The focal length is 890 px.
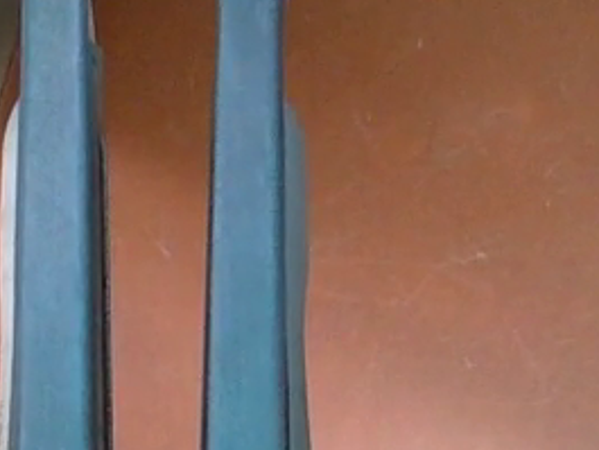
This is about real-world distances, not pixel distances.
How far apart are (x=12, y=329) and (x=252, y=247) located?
0.079 feet

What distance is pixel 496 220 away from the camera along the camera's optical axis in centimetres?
19.4

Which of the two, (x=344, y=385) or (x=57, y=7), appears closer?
(x=57, y=7)

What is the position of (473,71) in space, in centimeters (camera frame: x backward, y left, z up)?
(-19.3, -3.5, 3.2)

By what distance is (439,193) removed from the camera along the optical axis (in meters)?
0.201

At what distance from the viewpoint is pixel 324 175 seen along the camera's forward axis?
0.219 metres

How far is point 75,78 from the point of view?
87 millimetres

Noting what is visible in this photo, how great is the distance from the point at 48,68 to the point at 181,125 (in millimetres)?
159

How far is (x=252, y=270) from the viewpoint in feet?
0.279

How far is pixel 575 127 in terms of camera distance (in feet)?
0.598

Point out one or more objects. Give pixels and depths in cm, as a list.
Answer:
- tray (505, 170): 19.1 cm

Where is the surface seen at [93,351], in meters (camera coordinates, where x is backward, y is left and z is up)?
(-0.079, 0.019, -0.012)

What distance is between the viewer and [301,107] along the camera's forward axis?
221 mm

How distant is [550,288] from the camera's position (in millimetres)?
188

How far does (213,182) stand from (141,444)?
198 millimetres

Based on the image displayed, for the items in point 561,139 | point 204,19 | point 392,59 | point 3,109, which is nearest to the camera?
point 561,139

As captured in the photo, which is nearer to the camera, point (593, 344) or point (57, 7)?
point (57, 7)
